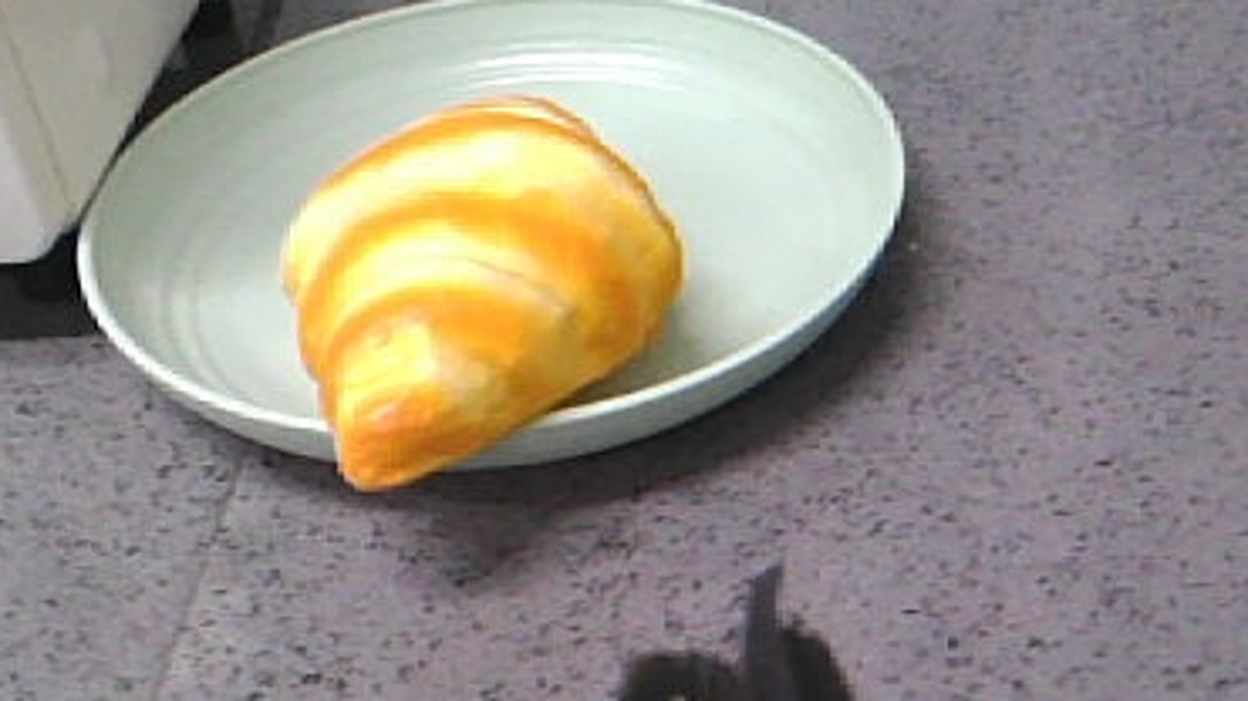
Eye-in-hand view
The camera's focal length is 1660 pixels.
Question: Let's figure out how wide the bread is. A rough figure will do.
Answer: 77 millimeters

